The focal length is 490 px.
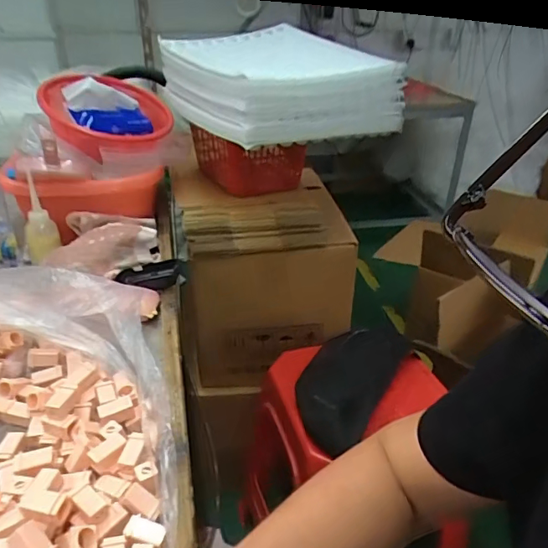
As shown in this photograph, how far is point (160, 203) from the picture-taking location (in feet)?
3.001

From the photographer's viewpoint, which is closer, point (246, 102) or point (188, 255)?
point (246, 102)

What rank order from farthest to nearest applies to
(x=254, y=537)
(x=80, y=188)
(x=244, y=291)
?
(x=244, y=291), (x=80, y=188), (x=254, y=537)

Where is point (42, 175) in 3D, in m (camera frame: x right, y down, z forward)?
(-0.370, -0.157, 0.791)

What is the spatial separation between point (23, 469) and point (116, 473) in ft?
0.280

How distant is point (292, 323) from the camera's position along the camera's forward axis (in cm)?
99.5

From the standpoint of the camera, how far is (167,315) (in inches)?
27.51

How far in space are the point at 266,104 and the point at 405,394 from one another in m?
0.502

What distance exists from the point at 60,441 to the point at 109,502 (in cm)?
9.9

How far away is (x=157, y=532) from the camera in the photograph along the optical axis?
0.432 m

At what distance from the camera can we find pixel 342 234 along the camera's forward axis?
928 millimetres

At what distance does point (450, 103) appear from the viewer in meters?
2.118

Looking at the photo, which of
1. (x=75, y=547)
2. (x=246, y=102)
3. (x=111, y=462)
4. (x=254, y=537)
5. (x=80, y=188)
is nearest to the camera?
(x=254, y=537)

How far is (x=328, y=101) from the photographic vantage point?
0.779 meters

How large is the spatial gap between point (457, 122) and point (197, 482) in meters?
1.772

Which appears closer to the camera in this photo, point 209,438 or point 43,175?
point 43,175

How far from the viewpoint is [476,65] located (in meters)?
2.017

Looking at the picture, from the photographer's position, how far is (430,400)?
0.780m

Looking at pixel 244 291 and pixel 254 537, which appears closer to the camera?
pixel 254 537

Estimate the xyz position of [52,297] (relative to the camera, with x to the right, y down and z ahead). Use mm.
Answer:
(-256, 27, 571)

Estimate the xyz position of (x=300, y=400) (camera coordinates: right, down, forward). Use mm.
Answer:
(42, 200, 779)

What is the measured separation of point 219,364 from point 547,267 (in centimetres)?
122.5

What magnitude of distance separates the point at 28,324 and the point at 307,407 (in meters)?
0.418
